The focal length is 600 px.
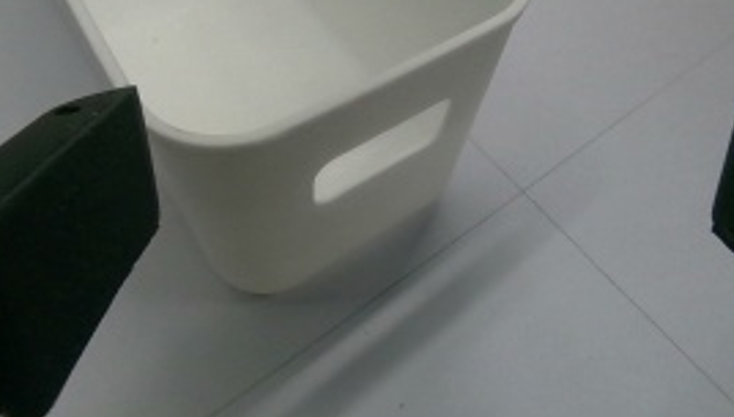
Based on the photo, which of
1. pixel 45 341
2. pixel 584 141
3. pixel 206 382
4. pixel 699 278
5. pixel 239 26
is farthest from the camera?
pixel 239 26

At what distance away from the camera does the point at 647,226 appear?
0.697 ft

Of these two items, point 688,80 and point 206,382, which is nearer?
point 206,382

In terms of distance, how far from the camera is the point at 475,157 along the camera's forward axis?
0.22m

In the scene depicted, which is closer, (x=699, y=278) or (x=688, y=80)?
(x=699, y=278)

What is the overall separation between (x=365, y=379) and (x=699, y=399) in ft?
0.34

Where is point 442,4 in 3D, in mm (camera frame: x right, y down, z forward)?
(22, -60, 170)

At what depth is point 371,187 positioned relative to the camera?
163 mm

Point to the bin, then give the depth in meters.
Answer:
[269, 39], 0.246 meters

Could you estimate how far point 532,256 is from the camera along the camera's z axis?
20.4 centimetres

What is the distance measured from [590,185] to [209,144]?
0.16 meters

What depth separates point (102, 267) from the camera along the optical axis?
80mm

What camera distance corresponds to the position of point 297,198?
13.9 cm

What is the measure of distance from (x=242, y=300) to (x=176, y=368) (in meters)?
0.03

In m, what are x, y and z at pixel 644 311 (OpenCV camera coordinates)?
(0.093, 0.034, 0.196)

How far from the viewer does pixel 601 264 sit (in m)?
0.20

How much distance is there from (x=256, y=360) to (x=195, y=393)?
0.062 feet

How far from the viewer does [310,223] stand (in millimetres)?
157
